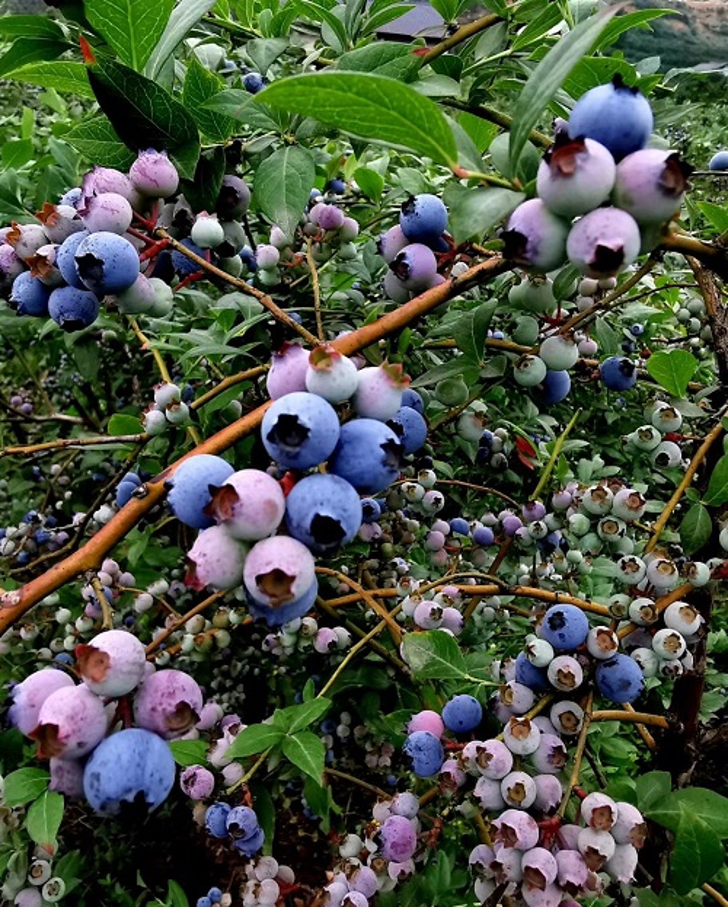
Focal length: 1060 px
How far from the thin twig at 315,288 is the blueberry at 128,770?
About 17.7 cm.
the depth at the blueberry at 128,770?
About 18.7 cm.
What is the depth value of the berry cluster at 414,248?
About 27.3 cm.
